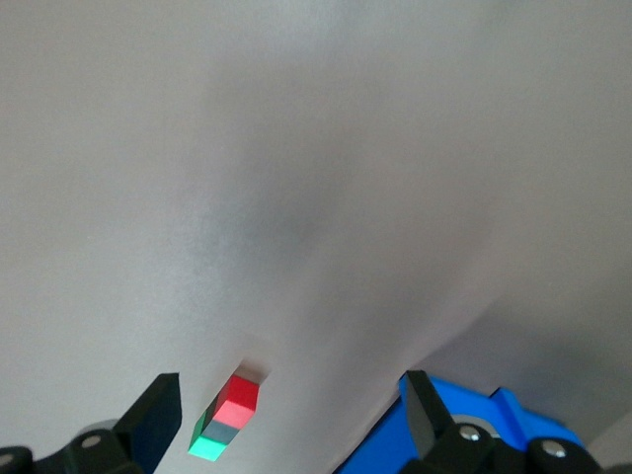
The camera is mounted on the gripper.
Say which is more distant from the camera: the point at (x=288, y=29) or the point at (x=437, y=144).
point at (x=437, y=144)
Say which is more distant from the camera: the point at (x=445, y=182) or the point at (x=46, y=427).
point at (x=46, y=427)
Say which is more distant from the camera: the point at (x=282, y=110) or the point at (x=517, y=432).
point at (x=517, y=432)
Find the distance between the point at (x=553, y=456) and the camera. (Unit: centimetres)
9.1
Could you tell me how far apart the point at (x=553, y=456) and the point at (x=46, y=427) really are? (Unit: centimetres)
57.2
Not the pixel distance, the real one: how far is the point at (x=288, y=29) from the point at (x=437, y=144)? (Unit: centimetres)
14.4
